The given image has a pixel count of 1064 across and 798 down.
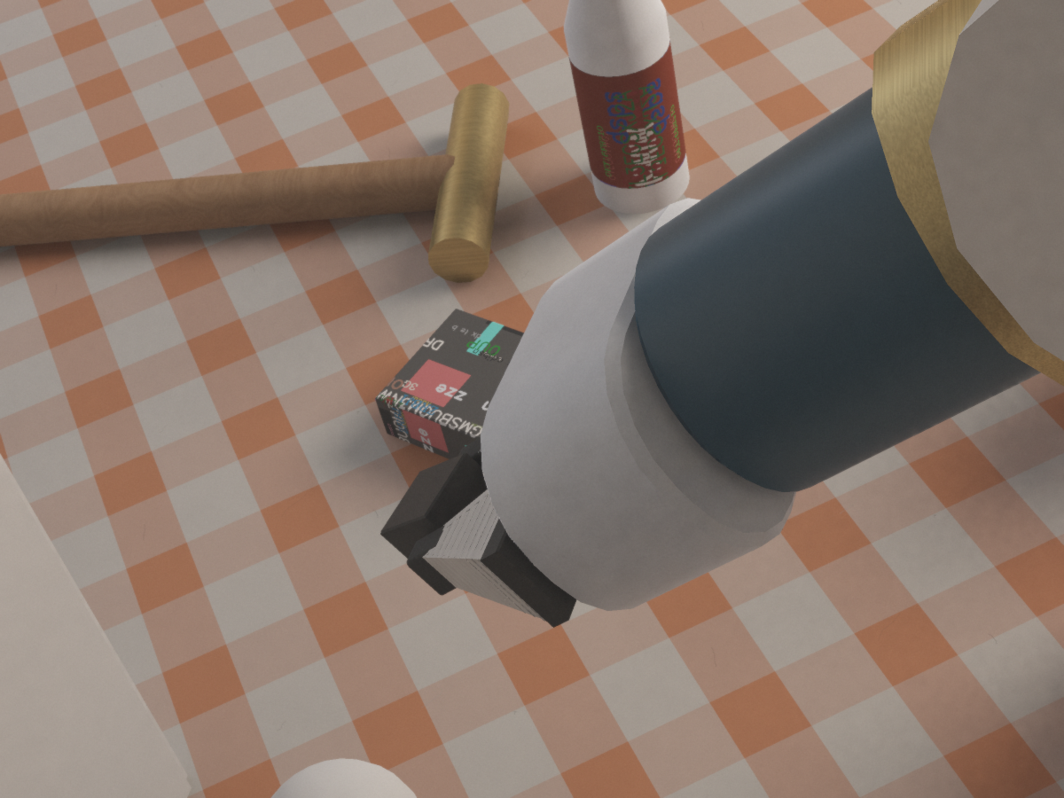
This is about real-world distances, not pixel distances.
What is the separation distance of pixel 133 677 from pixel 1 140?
377mm

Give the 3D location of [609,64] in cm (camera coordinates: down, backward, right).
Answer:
(-14.0, -74.9, 3.2)

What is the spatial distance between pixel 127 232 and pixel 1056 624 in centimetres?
46.6

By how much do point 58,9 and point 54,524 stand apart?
39.7 centimetres

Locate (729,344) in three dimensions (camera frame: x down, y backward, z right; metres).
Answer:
(-0.011, -0.353, 0.039)

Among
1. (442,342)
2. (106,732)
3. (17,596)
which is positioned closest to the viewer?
(17,596)

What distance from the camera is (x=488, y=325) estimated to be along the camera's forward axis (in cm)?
74.0

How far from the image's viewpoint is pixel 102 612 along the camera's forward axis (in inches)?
27.57

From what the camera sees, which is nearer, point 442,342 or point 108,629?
point 108,629

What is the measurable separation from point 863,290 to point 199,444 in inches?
18.47

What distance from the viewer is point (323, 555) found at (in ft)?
2.298

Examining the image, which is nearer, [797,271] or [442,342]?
[797,271]

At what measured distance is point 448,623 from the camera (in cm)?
66.7

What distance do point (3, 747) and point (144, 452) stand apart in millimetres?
247

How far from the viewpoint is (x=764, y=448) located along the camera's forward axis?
362 mm

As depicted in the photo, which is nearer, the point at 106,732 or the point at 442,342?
the point at 106,732

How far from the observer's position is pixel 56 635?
0.545 meters

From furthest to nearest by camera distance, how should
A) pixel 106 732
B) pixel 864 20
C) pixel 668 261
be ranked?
pixel 864 20 > pixel 106 732 > pixel 668 261

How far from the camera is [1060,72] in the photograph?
0.274 metres

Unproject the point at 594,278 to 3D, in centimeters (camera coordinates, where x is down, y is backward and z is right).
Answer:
(-2.7, -40.3, 1.4)

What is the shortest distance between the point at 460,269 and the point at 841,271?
1.529 ft

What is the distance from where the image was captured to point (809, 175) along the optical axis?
13.50 inches

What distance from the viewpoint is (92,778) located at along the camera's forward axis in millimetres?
572
